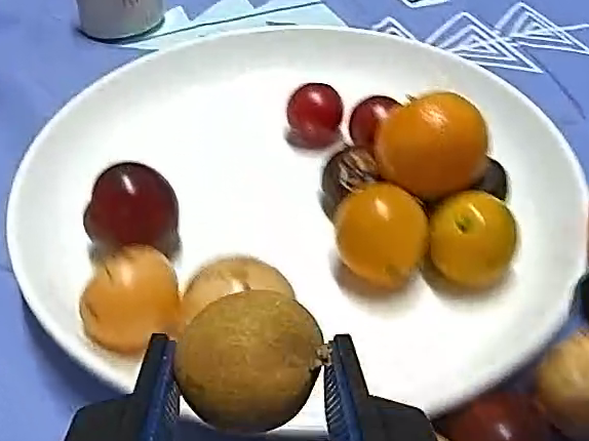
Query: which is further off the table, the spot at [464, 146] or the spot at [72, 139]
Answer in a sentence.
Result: The spot at [464, 146] is higher.
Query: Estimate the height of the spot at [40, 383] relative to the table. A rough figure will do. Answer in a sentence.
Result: It's 0 inches up.
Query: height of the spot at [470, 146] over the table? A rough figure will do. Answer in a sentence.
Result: Its height is 2 inches.
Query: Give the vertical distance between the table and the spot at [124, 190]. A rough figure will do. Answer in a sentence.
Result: Its height is 2 inches.
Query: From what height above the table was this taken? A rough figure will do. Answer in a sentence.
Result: It's 8 inches up.
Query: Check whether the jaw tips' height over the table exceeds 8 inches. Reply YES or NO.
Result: NO
